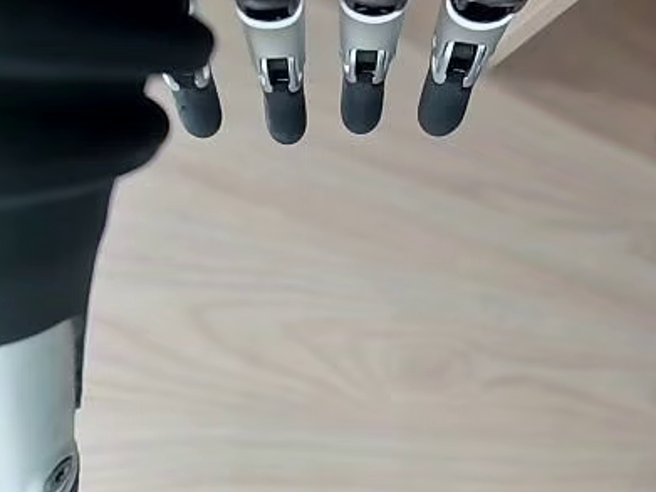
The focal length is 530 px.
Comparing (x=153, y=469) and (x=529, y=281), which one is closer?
(x=153, y=469)

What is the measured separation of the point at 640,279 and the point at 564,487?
201 mm

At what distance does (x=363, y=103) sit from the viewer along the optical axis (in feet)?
0.56

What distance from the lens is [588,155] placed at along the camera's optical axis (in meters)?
0.50

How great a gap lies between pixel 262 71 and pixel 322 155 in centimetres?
21.3

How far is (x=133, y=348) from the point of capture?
0.29 m

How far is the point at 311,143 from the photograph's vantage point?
1.162 feet

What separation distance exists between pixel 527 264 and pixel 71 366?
43.1 cm

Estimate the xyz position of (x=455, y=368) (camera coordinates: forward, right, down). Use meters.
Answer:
(0.407, 0.094, 0.091)

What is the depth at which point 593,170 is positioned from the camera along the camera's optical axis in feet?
1.64

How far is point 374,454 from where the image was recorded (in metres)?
0.37

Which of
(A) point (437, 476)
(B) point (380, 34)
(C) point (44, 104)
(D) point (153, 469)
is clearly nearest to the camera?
(C) point (44, 104)

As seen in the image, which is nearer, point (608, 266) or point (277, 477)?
point (277, 477)

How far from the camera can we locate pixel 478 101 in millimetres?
437

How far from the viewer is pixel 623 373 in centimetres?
50.5

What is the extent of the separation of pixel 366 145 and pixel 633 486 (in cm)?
40.0

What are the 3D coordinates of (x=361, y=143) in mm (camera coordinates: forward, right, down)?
(376, 23, -73)

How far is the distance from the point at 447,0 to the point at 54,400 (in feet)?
0.38

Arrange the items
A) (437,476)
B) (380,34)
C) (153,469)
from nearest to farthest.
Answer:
(380,34) → (153,469) → (437,476)

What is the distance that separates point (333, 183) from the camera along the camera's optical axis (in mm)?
362

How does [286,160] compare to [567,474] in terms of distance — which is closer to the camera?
[286,160]

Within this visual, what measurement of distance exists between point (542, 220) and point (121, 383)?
1.173 ft

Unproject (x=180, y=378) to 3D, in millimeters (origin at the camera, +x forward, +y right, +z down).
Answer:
(299, -87, 78)
